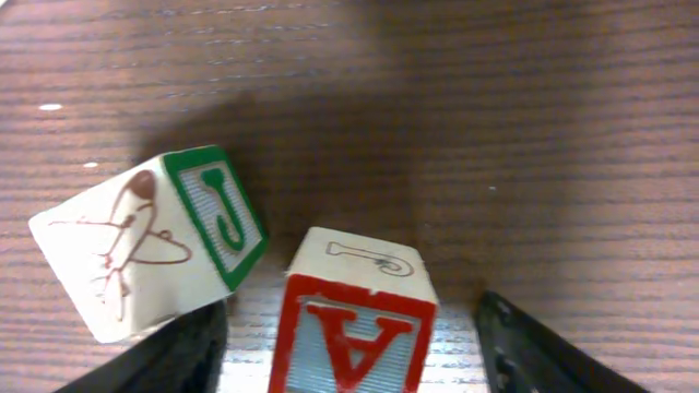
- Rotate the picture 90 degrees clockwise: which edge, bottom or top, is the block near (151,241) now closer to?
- Top
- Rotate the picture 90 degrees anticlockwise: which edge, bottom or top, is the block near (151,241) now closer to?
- Bottom
